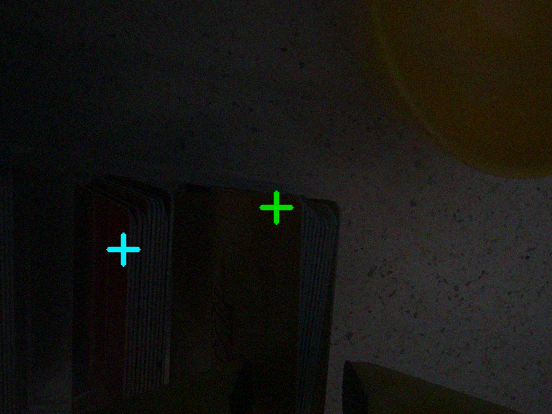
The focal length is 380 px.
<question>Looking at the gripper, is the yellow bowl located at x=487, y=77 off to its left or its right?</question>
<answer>right</answer>
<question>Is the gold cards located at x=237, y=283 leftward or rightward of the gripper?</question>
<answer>left</answer>
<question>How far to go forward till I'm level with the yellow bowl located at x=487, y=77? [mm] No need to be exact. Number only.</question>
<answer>101</answer>
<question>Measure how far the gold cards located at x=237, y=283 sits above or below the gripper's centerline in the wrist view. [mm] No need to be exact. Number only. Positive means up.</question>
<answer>20</answer>
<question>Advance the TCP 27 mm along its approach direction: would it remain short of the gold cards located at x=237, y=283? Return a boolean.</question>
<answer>False</answer>
